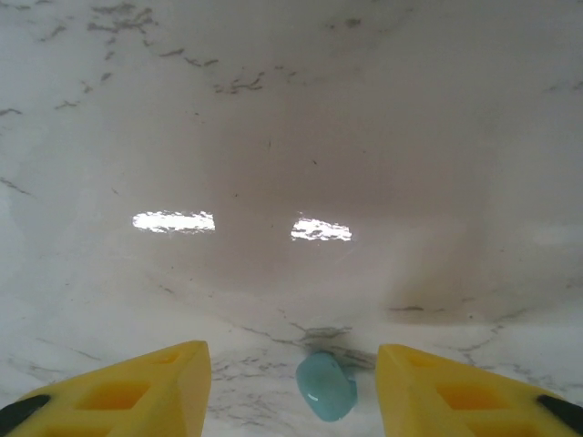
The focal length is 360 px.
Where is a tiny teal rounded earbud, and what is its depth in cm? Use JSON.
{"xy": [325, 389], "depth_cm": 10.5}
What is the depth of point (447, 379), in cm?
7.0
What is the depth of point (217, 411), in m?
0.139
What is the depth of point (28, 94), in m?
0.082
